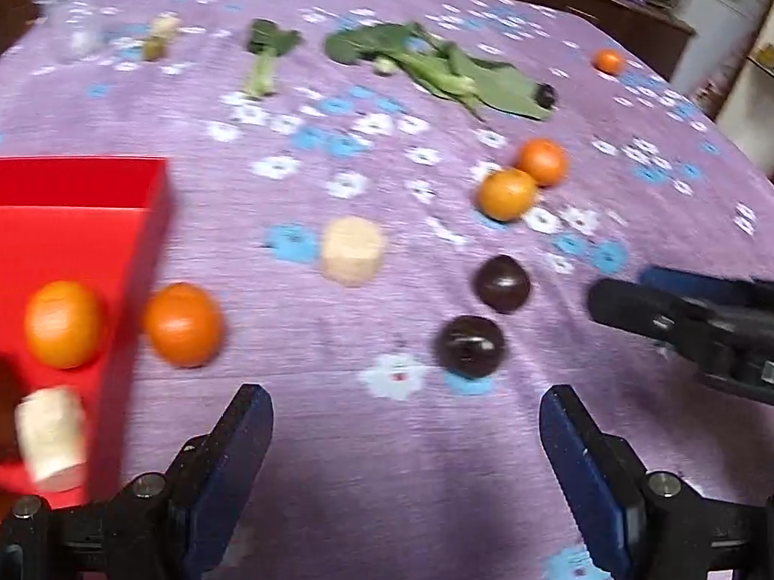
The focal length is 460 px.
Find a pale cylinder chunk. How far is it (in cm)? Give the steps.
Location: (353, 248)
Edge pixels: (342, 284), (361, 217)
Apparent span = sqrt((361 - 342)^2 + (284 - 217)^2) = 70 px
Physical span: about 3.3 cm
Depth = focal length * physical span / apparent span = 460 * 3.3 / 70 = 21.7 cm
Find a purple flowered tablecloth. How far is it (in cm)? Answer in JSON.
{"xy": [409, 513], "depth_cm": 14.6}
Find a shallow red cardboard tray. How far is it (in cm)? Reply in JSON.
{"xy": [35, 229], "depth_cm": 18.7}
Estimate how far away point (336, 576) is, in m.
0.13
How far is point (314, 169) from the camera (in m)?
0.26
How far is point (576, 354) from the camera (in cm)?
20.6
